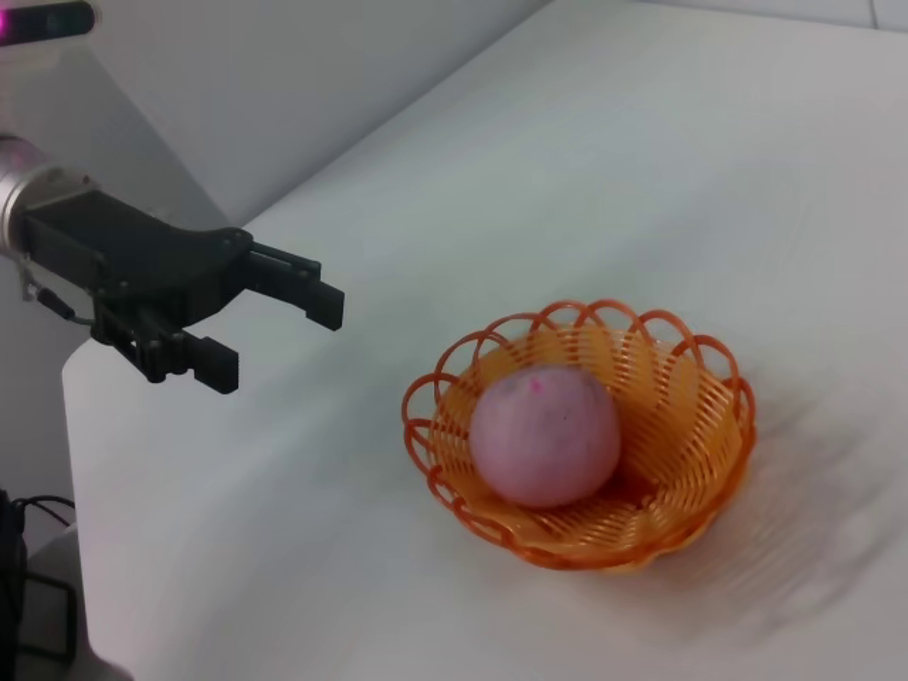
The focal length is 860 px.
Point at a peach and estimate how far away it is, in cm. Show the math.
Position in the image: (546, 436)
Edge pixels: (544, 365), (544, 508)
Size in the image = 508 - 365 = 143 px
True size: about 6.1 cm
Distance from the camera = focal length * true size / size in the image = 860 * 6.1 / 143 = 36.7 cm
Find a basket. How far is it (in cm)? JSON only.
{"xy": [695, 454], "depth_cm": 35.1}
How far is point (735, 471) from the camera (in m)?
0.31
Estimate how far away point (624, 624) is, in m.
0.33
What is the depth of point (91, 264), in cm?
37.2
